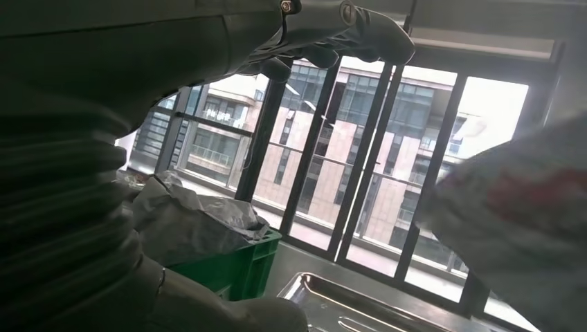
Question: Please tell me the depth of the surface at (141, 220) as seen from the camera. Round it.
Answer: Maybe 9 inches.

